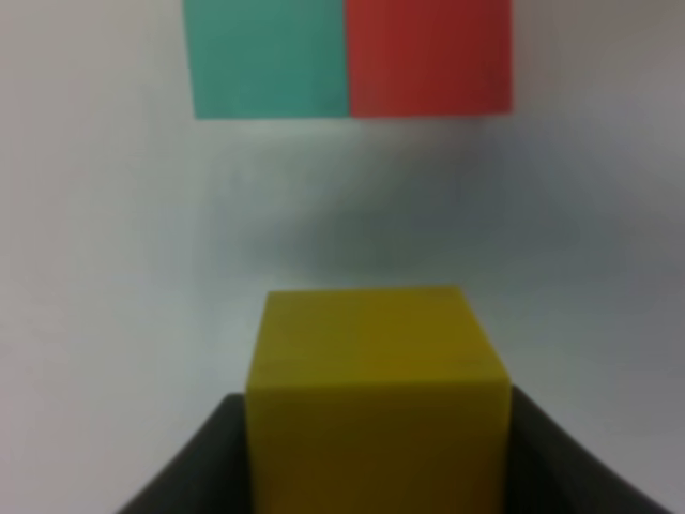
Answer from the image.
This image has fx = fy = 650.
which one is more distant point (664, 73) or point (36, 467)
Seen from the camera, of point (664, 73) and point (36, 467) the further one is point (36, 467).
Q: distance between point (125, 100) and point (487, 162), in centimetres? No need to be exact.
The direct distance between point (125, 100) and point (487, 162) works out to 12 centimeters.
For the log: distance between point (643, 81) and point (36, 467), in centimetres? No need to be exact.
From point (643, 81) to point (36, 467) it is 24 centimeters.
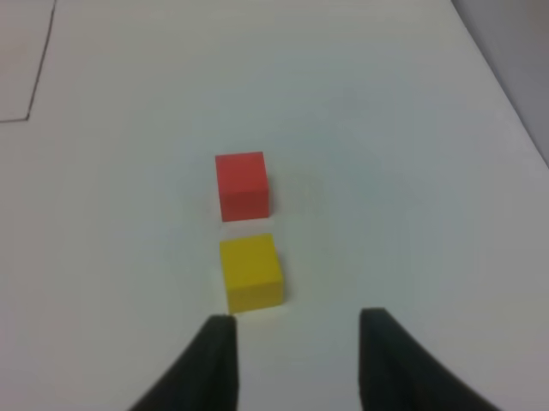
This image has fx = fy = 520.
which one is more distant point (181, 122) or the red cube at (244, 185)
Seen from the camera, of point (181, 122) and the red cube at (244, 185) the further one is point (181, 122).
Q: distance between the yellow cube at (250, 272) and the red cube at (244, 185), in centimetres? No need to be exact.
The direct distance between the yellow cube at (250, 272) and the red cube at (244, 185) works out to 8 centimeters.
For the log: distance between point (366, 170) and point (425, 47), in centimetres? No need to be exact.
From point (366, 170) to point (425, 47) it is 22 centimeters.
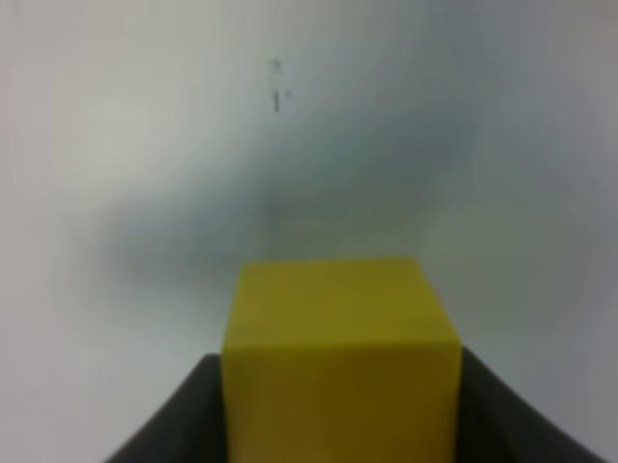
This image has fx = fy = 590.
Q: distance between point (464, 328) and point (199, 41), in centimetres? No need to be exact.
The direct distance between point (464, 328) and point (199, 41) works out to 12 centimeters.
For the log: distance between point (94, 139) and point (386, 221), in centimetres? No need to be exact.
From point (94, 139) to point (386, 221) it is 8 centimeters.
